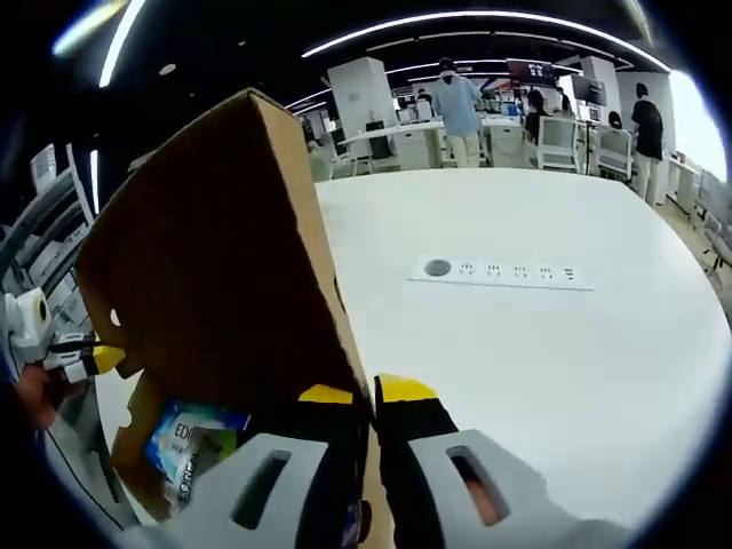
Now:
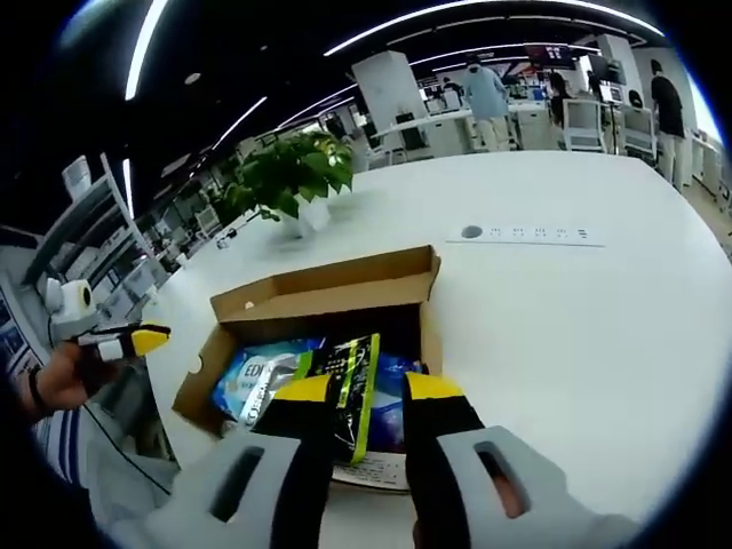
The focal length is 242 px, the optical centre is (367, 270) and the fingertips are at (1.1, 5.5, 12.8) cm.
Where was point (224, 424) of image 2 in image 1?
[162, 484]
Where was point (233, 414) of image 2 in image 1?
[169, 476]
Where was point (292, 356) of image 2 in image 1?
[219, 427]
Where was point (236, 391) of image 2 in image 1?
[168, 451]
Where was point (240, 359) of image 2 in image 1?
[172, 412]
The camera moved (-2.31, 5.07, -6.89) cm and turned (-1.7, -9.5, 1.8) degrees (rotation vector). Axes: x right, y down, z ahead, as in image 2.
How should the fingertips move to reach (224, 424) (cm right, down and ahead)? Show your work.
In image 1: (162, 484)
Lens distortion: too large to triangulate
Depth ≈ 21.9 cm
Right of the camera ≈ -18.0 cm
Down from the camera ≈ 19.6 cm
Offset = (right, down, depth) − fingertips = (-18.0, 19.6, 21.9) − (1.1, 5.5, 12.8) = (-19.1, 14.1, 9.1) cm
Between the fingers? no
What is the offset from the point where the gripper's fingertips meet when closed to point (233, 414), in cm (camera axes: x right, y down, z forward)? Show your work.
In image 1: (169, 476)
Lens distortion: too large to triangulate
Depth ≈ 22.4 cm
Right of the camera ≈ -16.4 cm
Down from the camera ≈ 17.7 cm
Offset = (right, down, depth) − fingertips = (-16.4, 17.7, 22.4) − (1.1, 5.5, 12.8) = (-17.5, 12.2, 9.6) cm
Between the fingers? no
